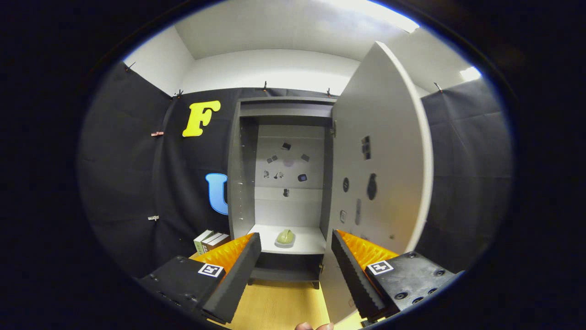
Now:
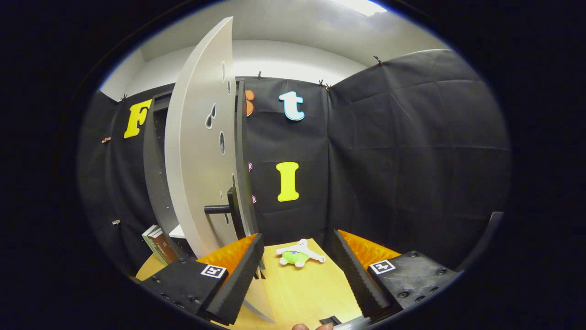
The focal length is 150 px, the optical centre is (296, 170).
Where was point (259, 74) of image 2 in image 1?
[328, 91]
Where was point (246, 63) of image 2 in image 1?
[316, 78]
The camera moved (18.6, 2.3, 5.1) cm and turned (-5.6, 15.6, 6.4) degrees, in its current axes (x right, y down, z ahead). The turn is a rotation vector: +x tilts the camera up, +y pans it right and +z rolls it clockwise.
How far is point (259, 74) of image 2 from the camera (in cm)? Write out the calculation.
Same point in image 1: (328, 91)
Lens distortion: too large to triangulate
Depth: about 85.5 cm
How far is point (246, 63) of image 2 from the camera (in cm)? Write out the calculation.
Same point in image 1: (316, 78)
Lens distortion: too large to triangulate
Depth: about 81.9 cm
